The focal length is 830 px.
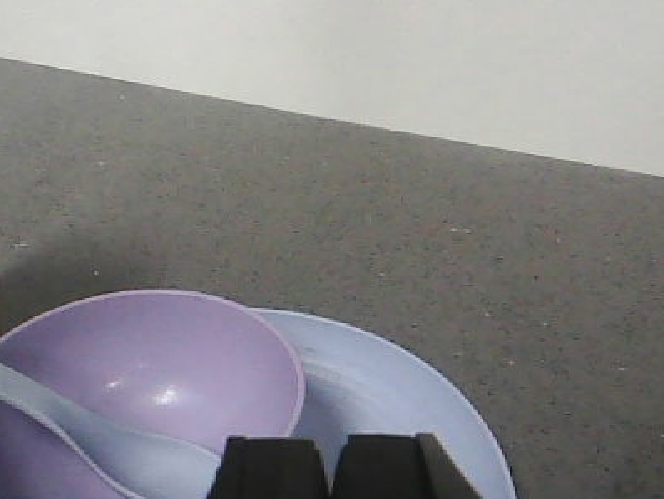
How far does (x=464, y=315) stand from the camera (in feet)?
1.544

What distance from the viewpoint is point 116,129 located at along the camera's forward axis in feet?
2.211

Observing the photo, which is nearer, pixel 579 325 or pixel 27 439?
pixel 27 439

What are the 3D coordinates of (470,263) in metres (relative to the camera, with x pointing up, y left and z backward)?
(-0.009, -0.087, -0.518)

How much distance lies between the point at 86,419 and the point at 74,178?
306 mm

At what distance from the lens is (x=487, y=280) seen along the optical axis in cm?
50.2

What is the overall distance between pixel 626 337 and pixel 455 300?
0.313ft

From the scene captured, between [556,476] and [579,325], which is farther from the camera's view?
[579,325]

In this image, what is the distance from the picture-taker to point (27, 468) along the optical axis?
325 mm

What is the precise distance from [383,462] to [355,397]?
290mm

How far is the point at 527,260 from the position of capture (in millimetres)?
525

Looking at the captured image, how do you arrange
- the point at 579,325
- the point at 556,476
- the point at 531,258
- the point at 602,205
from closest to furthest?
the point at 556,476 < the point at 579,325 < the point at 531,258 < the point at 602,205

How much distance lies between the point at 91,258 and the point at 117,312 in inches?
5.98

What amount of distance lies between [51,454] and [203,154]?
0.343 meters

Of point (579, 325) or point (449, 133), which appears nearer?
point (579, 325)

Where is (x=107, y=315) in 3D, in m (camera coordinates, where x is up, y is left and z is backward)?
(-0.030, 0.099, -0.367)

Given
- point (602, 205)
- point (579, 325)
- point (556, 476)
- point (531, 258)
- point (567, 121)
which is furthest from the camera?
point (567, 121)

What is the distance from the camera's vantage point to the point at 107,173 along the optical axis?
608 mm

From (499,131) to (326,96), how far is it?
0.146 m

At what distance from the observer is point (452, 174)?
2.051 ft

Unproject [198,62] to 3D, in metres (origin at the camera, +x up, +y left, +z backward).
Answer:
(0.162, 0.116, -0.728)

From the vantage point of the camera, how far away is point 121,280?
0.489 m

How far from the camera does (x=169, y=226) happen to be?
0.547 metres
